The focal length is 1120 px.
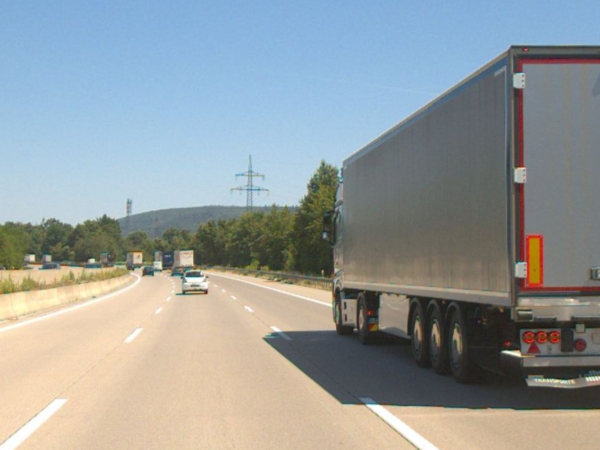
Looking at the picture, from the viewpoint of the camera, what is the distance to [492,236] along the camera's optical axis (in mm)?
13936

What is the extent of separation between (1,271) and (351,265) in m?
28.8

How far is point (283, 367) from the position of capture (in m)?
17.4

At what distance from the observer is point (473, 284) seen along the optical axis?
1471 cm

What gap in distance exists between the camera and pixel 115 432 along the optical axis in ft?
33.5

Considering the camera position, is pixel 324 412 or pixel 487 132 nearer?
pixel 324 412

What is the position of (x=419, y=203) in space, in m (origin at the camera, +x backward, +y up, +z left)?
(-18.12, 0.32, -1.91)

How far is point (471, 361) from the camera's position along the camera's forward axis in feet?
51.0

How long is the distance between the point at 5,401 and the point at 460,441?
5742mm

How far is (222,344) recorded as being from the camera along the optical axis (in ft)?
74.3

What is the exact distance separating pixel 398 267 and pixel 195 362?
402 centimetres

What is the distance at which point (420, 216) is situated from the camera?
58.8 ft

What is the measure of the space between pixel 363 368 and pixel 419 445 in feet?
24.6

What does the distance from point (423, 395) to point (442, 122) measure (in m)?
4.63

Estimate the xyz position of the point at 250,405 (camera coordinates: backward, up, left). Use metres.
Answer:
(-12.51, -1.94, 0.56)

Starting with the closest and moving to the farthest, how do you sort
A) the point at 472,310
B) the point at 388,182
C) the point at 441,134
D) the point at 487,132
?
the point at 487,132
the point at 472,310
the point at 441,134
the point at 388,182

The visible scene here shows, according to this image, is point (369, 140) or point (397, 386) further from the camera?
point (369, 140)

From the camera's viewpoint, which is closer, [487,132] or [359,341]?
[487,132]

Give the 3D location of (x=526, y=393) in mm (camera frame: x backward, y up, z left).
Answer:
(-13671, -1951, -2741)

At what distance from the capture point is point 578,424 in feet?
36.6

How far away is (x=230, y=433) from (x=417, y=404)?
3087 mm

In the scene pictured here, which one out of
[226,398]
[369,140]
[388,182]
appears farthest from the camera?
[369,140]

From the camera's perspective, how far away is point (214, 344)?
74.2ft
